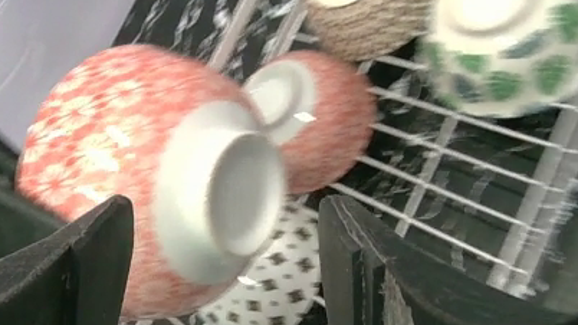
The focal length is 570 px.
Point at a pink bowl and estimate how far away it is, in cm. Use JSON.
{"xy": [315, 104], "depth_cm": 40.1}
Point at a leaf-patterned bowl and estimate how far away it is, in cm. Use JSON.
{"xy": [516, 36], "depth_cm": 33.1}
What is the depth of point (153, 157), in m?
0.188
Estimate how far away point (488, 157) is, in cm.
40.8
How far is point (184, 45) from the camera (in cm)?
65.7
